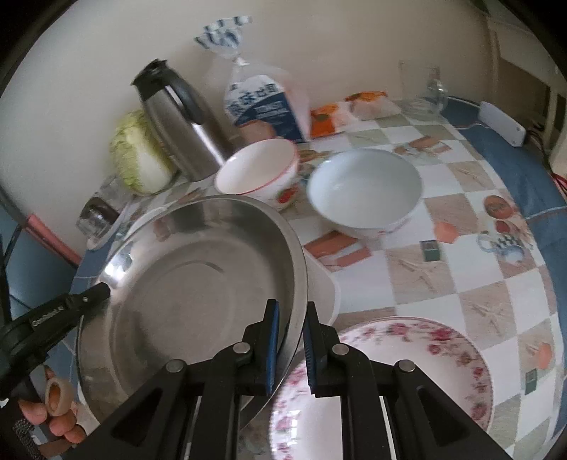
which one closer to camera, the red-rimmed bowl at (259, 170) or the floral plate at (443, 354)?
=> the floral plate
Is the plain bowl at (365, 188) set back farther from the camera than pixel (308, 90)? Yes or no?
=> no
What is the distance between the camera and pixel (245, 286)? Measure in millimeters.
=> 167 millimeters
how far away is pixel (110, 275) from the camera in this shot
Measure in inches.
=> 7 inches
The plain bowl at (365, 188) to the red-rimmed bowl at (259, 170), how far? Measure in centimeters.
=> 16 centimeters
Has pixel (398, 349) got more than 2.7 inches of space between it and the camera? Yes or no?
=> yes
